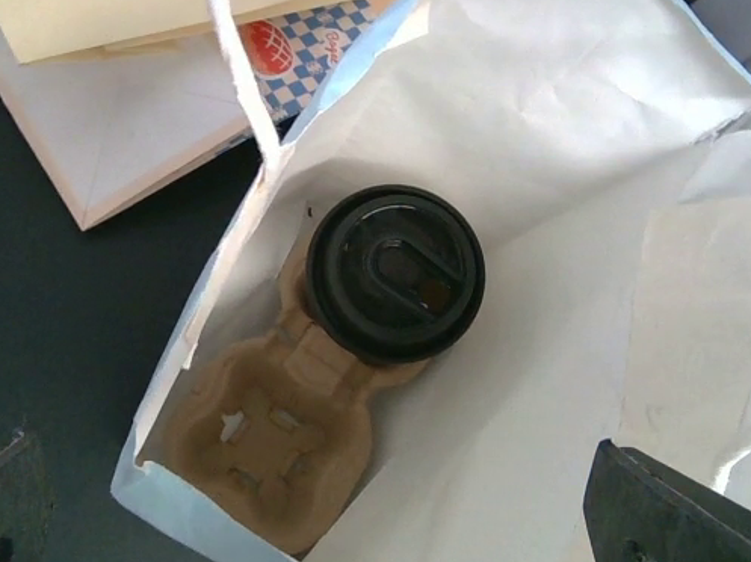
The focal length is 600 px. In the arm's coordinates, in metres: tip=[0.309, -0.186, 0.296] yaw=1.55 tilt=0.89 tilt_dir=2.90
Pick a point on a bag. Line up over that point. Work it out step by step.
Bag: at (541, 85)
Going straight down, the gripper lands at: (201, 514)
Gap right in the image: about 0.114 m
Gap up in the image: about 0.163 m
Image right, in the arm's axes = (cos(yaw), sin(yaw)) = (cos(1.55), sin(1.55)) = (0.021, 1.000)
Image up, in the arm's axes = (-sin(yaw), cos(yaw)) = (-1.000, 0.021)
Move = gap right * image right + gap up * image up = 0.114 * (0.021, 1.000) + 0.163 * (-1.000, 0.021) = (-0.161, 0.117) m
Goal = tip + move = (0.309, -0.186) + (-0.161, 0.117) = (0.148, -0.069) m
Distance to move = sqrt((-0.161)^2 + 0.117^2) = 0.199 m
Lined up before moving (within 0.02 m)? 0.199 >= 0.02, so no
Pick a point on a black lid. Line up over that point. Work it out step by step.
Black lid: at (396, 266)
Going straight down, the gripper lands at: (201, 514)
Gap right in the image: about 0.078 m
Gap up in the image: about 0.113 m
Image right, in the arm's axes = (cos(yaw), sin(yaw)) = (cos(1.55), sin(1.55)) = (0.021, 1.000)
Image up, in the arm's axes = (-sin(yaw), cos(yaw)) = (-1.000, 0.021)
Move = gap right * image right + gap up * image up = 0.078 * (0.021, 1.000) + 0.113 * (-1.000, 0.021) = (-0.111, 0.080) m
Goal = tip + move = (0.309, -0.186) + (-0.111, 0.080) = (0.198, -0.106) m
Distance to move = sqrt((-0.111)^2 + 0.080^2) = 0.137 m
Lined up before moving (within 0.02 m)? 0.137 >= 0.02, so no
